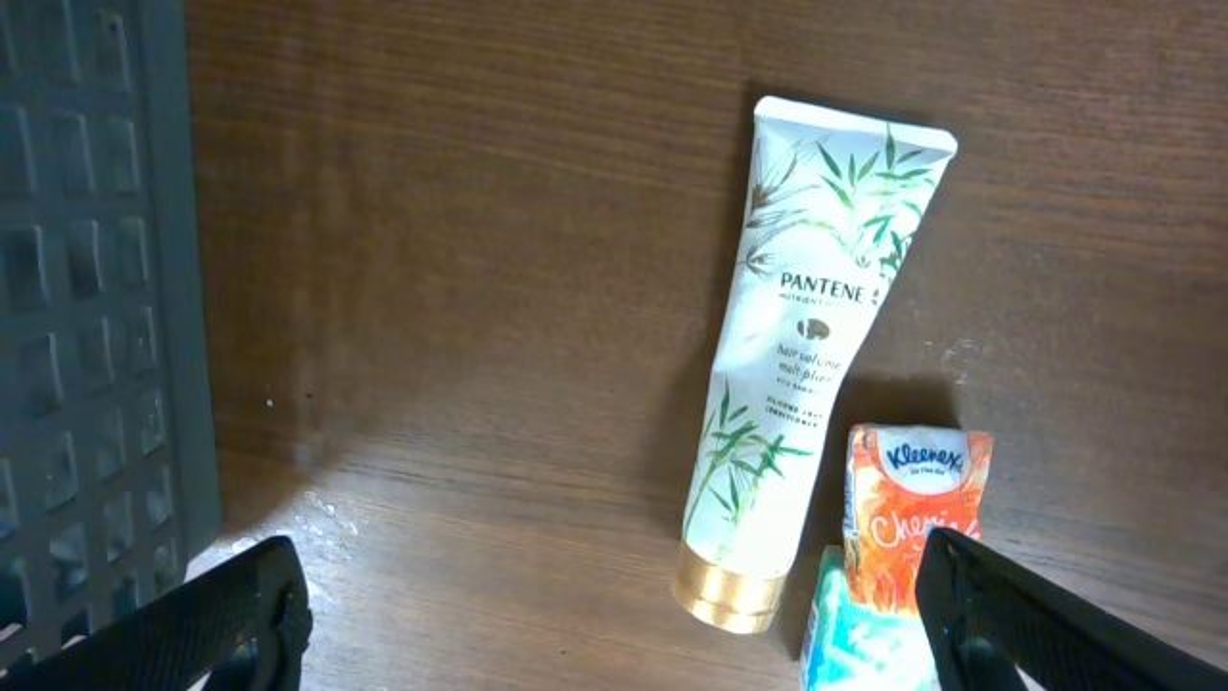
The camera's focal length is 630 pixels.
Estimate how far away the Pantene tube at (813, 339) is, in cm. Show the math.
Actual size ≈ 21.2 cm
Edges: (756, 630), (858, 116)
Size in pixels = √((858 - 756)² + (630 - 116)²) = 524 px
Depth = focal length · actual size / size in pixels = 630 · 21.2 / 524 = 25.5 cm
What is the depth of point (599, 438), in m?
0.30
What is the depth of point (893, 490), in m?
0.25
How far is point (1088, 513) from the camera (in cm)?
27.5
